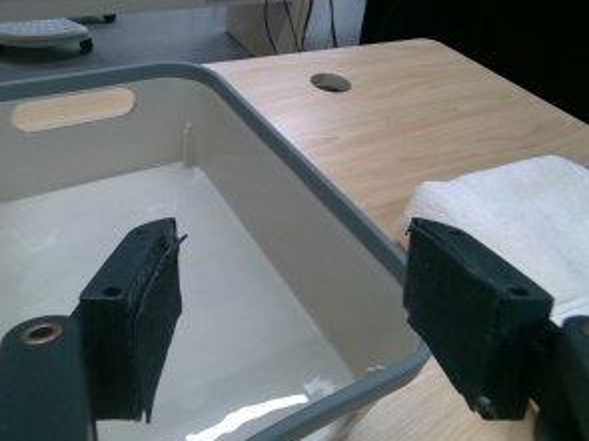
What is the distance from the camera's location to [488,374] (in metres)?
0.076

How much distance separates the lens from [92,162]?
0.317 m

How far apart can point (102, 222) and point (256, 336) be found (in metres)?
0.141

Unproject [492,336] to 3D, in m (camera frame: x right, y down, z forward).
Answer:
(0.032, 0.019, 0.075)

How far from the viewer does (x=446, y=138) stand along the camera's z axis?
47.0cm

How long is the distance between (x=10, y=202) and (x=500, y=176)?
1.172 feet

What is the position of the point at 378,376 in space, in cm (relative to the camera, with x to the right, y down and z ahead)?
(3.0, 5.6, 16.0)

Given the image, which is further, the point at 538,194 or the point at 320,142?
the point at 320,142

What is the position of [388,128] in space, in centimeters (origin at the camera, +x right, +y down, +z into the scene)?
(9.6, -9.6, 46.8)

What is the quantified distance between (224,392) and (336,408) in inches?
3.88

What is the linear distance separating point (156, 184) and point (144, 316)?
28.3 cm

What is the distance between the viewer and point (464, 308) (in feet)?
0.269

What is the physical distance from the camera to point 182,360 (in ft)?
0.783

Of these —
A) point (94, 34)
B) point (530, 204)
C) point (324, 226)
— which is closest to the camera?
point (324, 226)

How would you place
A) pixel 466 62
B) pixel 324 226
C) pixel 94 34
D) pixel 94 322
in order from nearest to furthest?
pixel 94 322 → pixel 324 226 → pixel 466 62 → pixel 94 34

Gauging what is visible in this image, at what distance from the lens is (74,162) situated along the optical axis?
309mm

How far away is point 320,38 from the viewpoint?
180.9 centimetres

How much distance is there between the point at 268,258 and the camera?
300mm

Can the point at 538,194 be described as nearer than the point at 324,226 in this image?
No

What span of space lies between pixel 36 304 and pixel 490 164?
0.413 metres

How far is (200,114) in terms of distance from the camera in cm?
32.8

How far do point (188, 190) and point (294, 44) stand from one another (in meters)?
1.499

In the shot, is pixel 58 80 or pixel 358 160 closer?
pixel 58 80
